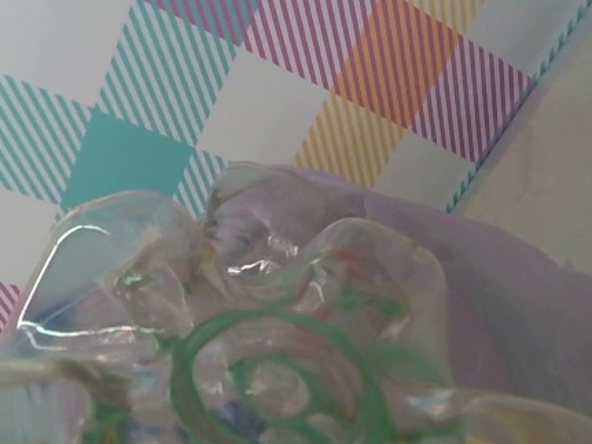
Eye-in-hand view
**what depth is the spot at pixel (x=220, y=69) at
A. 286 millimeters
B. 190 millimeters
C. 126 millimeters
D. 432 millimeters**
D

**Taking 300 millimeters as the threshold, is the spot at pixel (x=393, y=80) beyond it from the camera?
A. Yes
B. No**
A

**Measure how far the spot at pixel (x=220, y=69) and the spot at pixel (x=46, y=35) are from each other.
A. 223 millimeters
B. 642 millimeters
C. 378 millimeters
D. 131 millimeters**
D

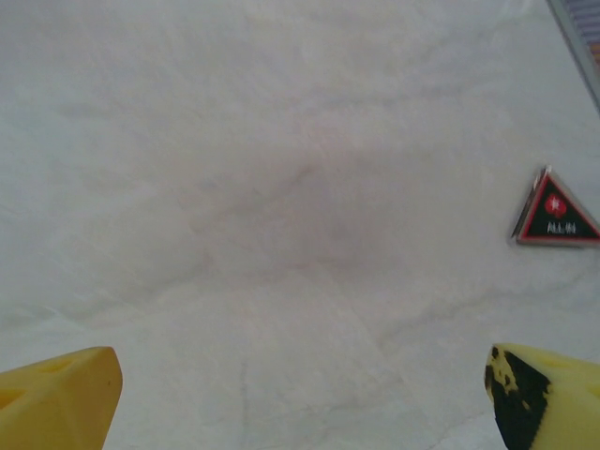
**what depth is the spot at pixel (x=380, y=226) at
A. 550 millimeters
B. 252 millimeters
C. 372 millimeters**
B

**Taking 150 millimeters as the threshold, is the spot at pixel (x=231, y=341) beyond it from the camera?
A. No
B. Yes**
B

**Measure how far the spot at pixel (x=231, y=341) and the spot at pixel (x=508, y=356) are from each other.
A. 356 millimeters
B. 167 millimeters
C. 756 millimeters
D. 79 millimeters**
B

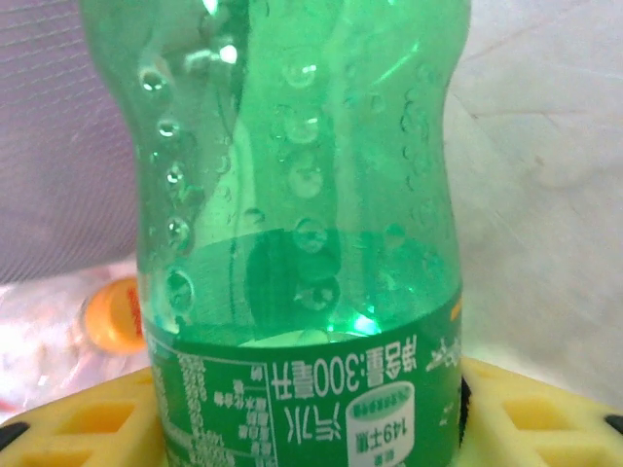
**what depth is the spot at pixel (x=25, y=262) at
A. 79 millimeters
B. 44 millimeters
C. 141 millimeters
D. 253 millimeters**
C

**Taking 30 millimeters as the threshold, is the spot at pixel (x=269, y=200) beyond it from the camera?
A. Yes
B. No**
A

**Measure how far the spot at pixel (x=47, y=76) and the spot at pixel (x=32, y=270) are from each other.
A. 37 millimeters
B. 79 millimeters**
B

